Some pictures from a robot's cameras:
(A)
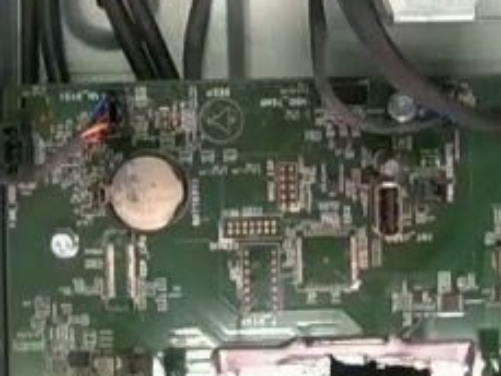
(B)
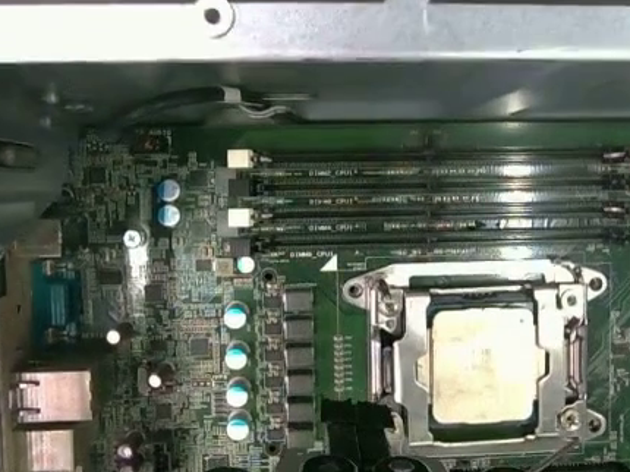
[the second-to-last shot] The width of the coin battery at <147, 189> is two centimetres.
